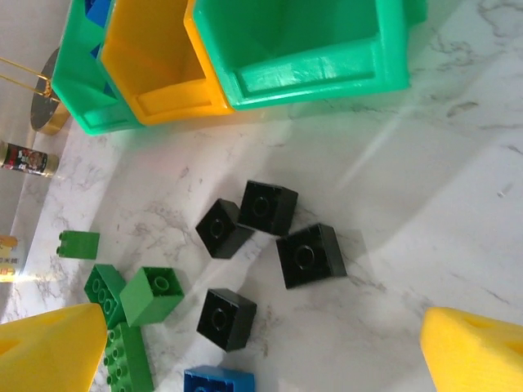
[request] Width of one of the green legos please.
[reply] about 5.2 cm
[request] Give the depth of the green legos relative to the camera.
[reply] about 24.9 cm
